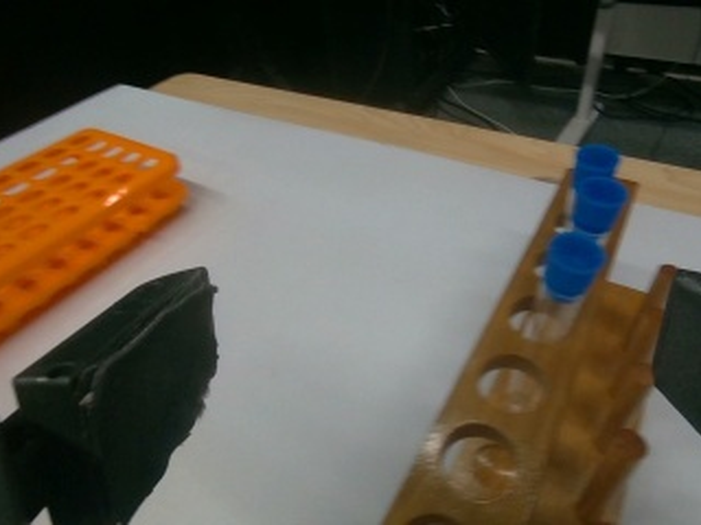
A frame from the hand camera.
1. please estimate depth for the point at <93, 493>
2.4 in
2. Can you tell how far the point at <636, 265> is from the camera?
11.6 in
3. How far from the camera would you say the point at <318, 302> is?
12.2 in
